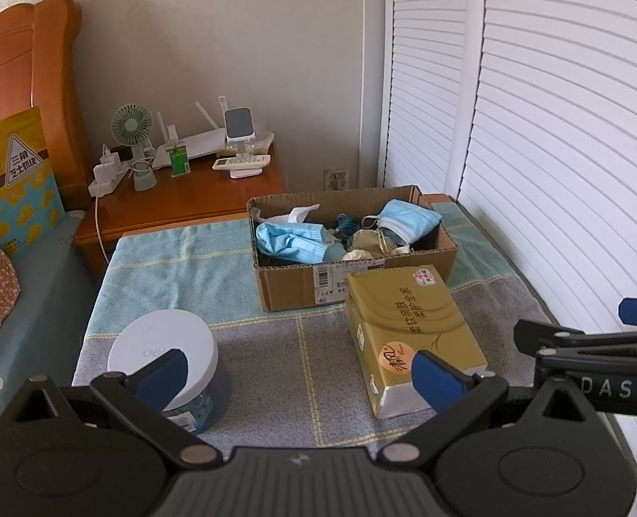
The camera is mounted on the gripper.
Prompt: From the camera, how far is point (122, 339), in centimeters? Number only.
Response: 26.0

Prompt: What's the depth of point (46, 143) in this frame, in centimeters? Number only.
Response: 61.4

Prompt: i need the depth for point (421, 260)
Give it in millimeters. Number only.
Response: 356

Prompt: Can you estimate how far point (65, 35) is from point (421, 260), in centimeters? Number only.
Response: 94.0

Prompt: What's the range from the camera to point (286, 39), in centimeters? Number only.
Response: 81.0

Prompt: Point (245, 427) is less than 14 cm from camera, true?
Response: No

